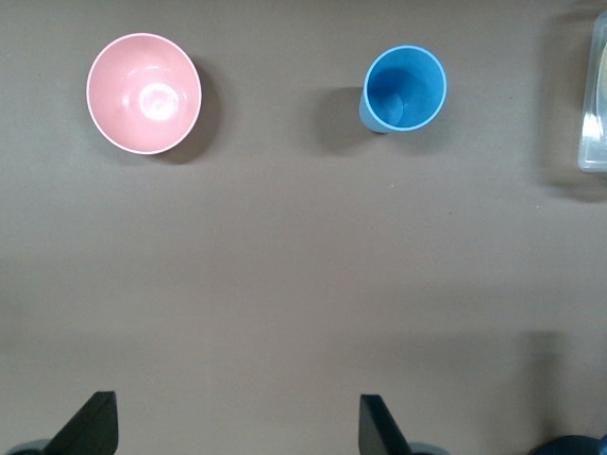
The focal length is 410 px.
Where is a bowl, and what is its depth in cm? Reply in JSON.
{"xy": [142, 79], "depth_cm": 50.8}
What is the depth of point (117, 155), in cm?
53.8
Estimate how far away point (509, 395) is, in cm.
56.4
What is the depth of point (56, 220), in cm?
55.4
